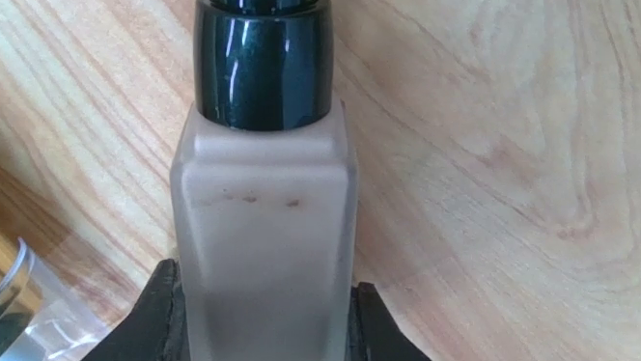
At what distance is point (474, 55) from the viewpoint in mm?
126

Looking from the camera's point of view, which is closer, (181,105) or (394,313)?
(181,105)

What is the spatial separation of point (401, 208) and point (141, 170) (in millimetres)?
59

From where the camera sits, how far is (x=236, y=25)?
0.310ft

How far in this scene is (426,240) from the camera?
5.81 inches

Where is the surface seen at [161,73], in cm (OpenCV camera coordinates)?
(-3.2, -2.2, 12.6)

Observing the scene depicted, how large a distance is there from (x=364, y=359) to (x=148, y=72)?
71 millimetres

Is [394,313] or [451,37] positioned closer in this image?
[451,37]

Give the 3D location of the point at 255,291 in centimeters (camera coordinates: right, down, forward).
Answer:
(-1.2, 2.0, 11.3)

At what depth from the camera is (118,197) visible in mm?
140

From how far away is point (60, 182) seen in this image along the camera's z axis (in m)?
0.138

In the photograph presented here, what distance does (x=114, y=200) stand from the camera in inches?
5.53

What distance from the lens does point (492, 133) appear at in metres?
0.135

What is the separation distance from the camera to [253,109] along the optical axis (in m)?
0.100

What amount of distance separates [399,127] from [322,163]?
0.123ft

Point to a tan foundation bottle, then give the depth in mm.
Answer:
(259,213), 104 mm

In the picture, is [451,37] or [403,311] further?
[403,311]

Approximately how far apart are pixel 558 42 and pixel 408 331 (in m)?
0.079
